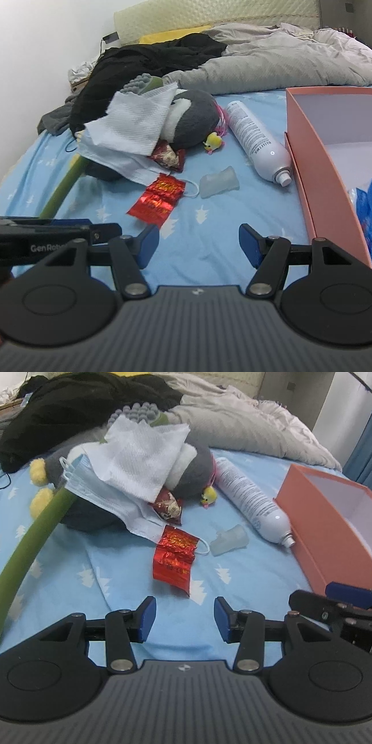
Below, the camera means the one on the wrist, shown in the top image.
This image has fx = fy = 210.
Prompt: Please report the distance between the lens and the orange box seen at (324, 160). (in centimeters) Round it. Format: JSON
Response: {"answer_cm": 17}

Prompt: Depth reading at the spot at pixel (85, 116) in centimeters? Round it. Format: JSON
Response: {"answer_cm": 60}

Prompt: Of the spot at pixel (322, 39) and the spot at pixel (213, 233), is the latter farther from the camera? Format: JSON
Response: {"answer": false}

